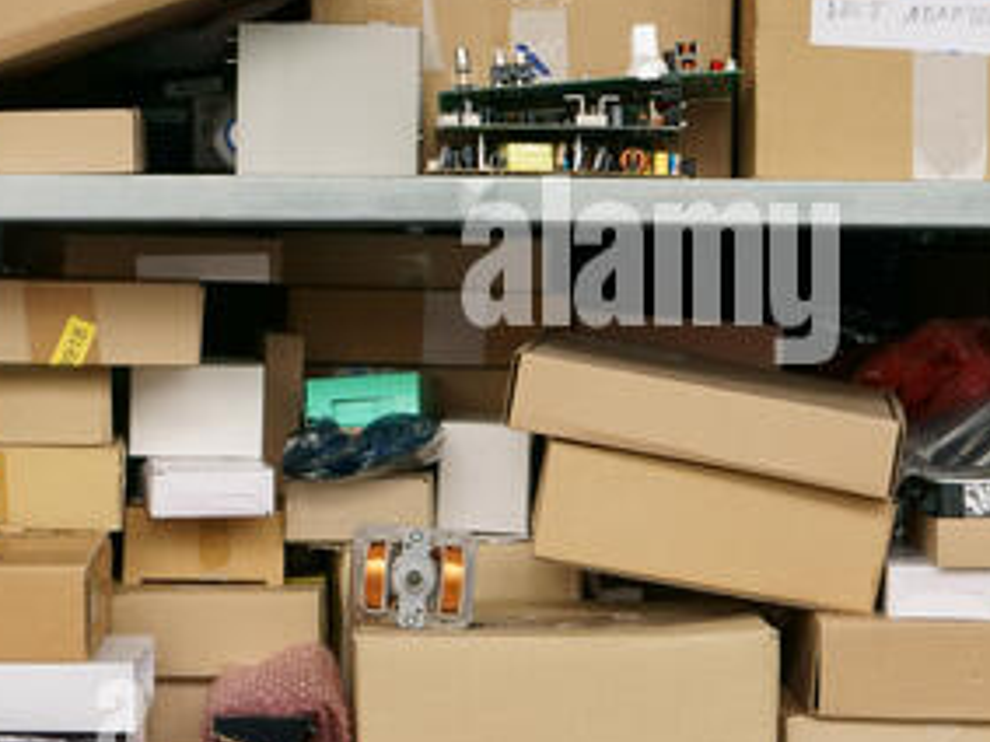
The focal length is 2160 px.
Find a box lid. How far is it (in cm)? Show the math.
Position in the image: (711, 414)
Endpoints: (515, 379), (900, 446)
Apparent size = √((900 − 515)² + (446 − 379)²) = 391 px
Actual size ≈ 30.7 cm
Distance from the camera = focal length × actual size ÷ apparent size = 2160 × 30.7 ÷ 391 = 169.6 cm
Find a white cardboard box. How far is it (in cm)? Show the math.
Position in the image: (327, 99)
Endpoints: (236, 103), (418, 99)
Apparent size = √((418 − 236)² + (103 − 99)²) = 182 px
Actual size ≈ 14.5 cm
Distance from the camera = focal length × actual size ÷ apparent size = 2160 × 14.5 ÷ 182 = 172.1 cm
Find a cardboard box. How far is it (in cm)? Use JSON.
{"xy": [543, 26], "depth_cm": 180.8}
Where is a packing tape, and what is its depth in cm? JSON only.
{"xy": [953, 92], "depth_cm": 171.1}
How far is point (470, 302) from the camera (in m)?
1.91
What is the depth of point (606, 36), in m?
1.81
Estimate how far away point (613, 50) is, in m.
1.81
